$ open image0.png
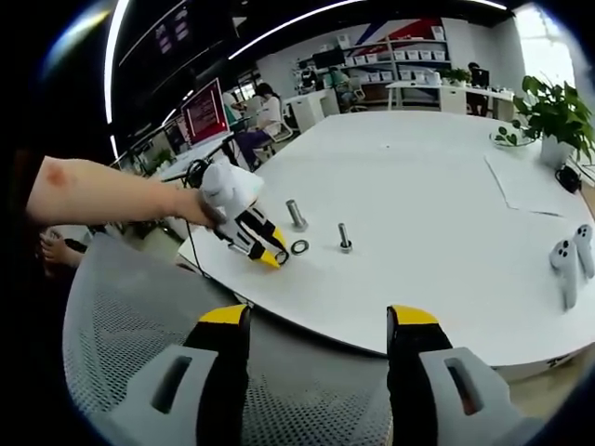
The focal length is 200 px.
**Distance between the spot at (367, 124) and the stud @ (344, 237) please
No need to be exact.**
Around 29 inches.

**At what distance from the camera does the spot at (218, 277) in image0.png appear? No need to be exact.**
Around 15 inches.

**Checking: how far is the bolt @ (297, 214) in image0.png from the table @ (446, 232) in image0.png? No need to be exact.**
Around 11 inches.

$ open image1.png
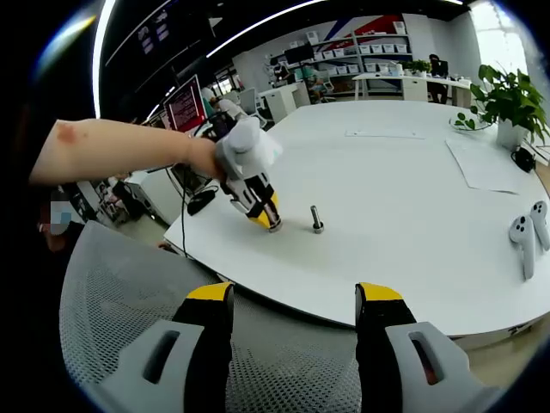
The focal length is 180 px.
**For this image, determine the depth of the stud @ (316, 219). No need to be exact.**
Around 13 inches.

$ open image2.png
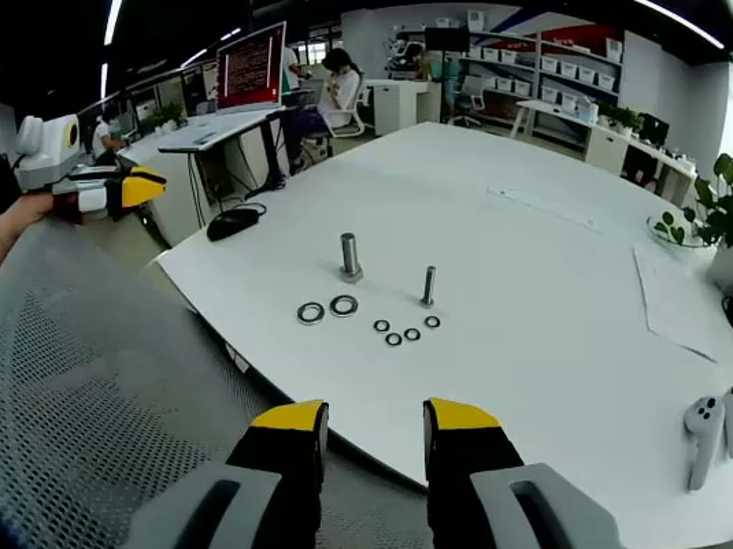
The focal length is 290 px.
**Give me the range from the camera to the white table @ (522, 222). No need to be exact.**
Around 20 inches.

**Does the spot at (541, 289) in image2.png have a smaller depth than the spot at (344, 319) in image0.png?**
No.

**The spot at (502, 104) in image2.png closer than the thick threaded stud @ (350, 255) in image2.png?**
No.

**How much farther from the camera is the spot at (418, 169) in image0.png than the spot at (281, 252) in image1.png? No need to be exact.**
5 inches.

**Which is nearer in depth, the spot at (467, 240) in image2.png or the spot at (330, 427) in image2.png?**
The spot at (330, 427) in image2.png.

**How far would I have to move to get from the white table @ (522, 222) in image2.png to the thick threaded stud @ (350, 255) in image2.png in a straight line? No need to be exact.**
Around 14 inches.

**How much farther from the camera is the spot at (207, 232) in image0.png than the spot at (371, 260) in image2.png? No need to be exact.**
4 inches.

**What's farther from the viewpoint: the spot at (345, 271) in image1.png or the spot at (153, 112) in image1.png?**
The spot at (153, 112) in image1.png.

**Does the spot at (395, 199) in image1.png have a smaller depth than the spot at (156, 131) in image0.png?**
Yes.

